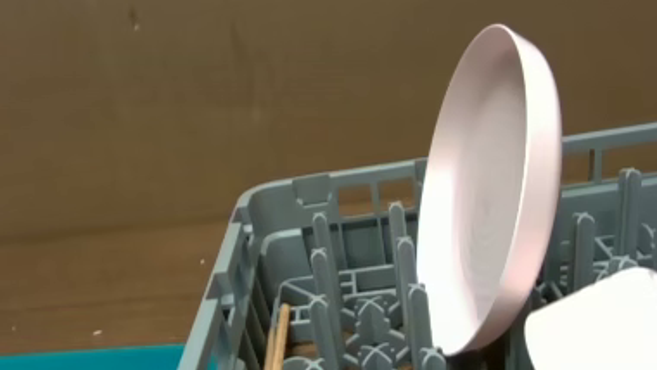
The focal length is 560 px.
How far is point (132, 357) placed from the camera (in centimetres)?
39.9

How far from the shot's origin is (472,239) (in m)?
0.350

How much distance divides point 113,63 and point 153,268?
219 mm

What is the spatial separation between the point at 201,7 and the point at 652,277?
1.558 ft

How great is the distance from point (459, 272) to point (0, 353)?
1.258ft

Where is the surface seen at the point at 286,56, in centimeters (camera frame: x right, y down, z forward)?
(-4.3, -12.8, 57.1)

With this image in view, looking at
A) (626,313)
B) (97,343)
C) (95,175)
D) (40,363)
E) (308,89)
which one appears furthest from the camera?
(95,175)

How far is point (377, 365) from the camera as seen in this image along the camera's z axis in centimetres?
33.0

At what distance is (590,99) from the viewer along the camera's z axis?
0.567m

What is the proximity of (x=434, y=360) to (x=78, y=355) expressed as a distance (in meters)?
0.296

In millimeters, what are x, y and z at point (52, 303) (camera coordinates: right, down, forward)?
(-266, 114, 522)

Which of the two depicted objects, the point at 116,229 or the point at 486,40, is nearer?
the point at 486,40

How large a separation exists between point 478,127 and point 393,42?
22.2cm

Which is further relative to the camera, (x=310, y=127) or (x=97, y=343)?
(x=310, y=127)

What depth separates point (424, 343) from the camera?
0.293 meters

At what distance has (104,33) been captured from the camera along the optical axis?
1.891ft

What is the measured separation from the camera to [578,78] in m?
0.561

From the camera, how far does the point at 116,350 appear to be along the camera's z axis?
1.321ft

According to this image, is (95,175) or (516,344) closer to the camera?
(516,344)

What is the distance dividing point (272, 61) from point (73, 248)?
1.032ft

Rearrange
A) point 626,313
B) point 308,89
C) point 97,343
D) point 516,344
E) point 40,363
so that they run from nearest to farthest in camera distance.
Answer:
point 626,313 → point 516,344 → point 40,363 → point 97,343 → point 308,89

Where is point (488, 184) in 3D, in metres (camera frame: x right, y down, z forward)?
(0.097, 0.000, 0.346)

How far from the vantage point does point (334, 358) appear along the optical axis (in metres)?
0.307
